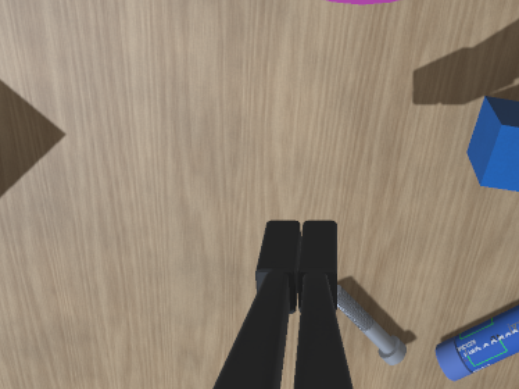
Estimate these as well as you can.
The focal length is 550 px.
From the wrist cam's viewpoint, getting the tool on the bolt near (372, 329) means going down.
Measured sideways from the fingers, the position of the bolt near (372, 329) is 2.6 centimetres right.
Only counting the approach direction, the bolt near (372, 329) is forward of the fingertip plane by 6.6 centimetres.
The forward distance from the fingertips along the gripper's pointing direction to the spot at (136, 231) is 7.3 centimetres.
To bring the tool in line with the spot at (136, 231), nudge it left.
